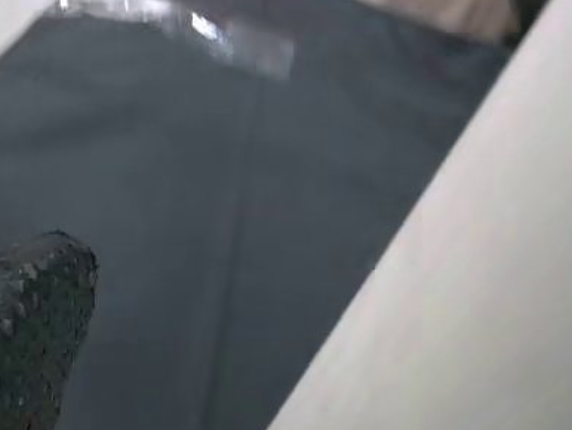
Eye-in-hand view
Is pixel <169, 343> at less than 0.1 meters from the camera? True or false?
false
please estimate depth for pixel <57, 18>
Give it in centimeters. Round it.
Close to 37 centimeters.
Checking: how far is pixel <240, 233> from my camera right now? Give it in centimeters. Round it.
Roughly 28 centimeters.
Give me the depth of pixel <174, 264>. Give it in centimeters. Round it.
25 centimeters from the camera.
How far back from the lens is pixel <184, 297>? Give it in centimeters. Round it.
Somewhere near 24 centimeters.
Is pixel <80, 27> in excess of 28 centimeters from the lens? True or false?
true
